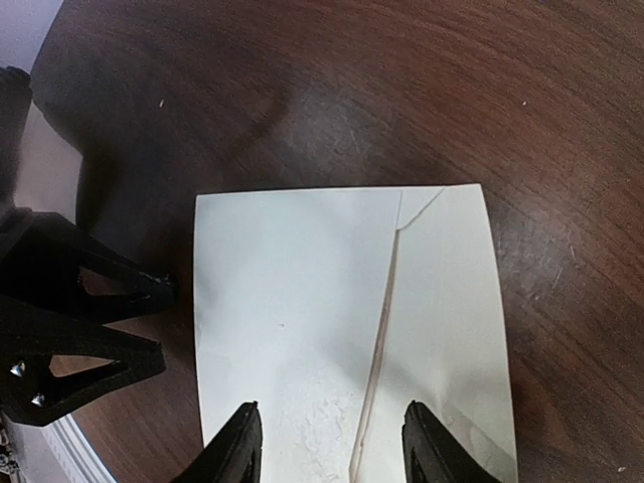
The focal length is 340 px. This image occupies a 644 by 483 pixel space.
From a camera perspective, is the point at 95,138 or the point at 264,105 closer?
the point at 264,105

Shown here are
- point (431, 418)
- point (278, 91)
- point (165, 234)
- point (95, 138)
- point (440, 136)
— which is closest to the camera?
point (431, 418)

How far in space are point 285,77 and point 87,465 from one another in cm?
37.1

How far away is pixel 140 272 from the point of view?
0.471 feet

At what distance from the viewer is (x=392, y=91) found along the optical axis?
0.117 meters

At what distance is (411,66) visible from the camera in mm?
114

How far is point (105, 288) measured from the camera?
0.627ft

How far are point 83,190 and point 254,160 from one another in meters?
0.159

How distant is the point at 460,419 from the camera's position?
0.342ft

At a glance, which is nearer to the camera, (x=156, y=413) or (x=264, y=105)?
(x=264, y=105)

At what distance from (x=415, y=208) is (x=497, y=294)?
4.0cm

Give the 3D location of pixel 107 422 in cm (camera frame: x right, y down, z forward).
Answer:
(-16.7, 13.9, 19.7)

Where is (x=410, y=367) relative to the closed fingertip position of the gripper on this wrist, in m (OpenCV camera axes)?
(0.028, -0.010, 0.020)

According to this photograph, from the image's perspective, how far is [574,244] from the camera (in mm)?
92

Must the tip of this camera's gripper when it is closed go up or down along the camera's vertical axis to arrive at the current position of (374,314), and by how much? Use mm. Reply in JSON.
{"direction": "up", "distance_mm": 28}

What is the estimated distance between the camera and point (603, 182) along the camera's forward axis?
3.43 inches

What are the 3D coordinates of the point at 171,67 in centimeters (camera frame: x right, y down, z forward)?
(-8.9, -9.9, 16.6)

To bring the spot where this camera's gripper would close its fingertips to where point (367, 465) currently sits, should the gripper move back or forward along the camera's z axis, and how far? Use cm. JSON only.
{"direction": "forward", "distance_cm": 2.4}

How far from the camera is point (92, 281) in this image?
0.200 metres

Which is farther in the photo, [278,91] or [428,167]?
[278,91]

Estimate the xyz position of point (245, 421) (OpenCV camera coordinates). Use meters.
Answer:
(-0.021, 0.047, 0.079)

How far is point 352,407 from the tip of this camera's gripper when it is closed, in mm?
30

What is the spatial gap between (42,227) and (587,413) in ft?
0.787

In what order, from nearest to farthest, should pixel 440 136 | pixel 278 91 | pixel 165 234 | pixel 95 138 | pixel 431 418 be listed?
pixel 431 418
pixel 440 136
pixel 278 91
pixel 165 234
pixel 95 138

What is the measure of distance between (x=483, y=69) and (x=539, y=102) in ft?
0.076

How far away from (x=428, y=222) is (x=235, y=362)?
0.100 metres

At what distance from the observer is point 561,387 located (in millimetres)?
91
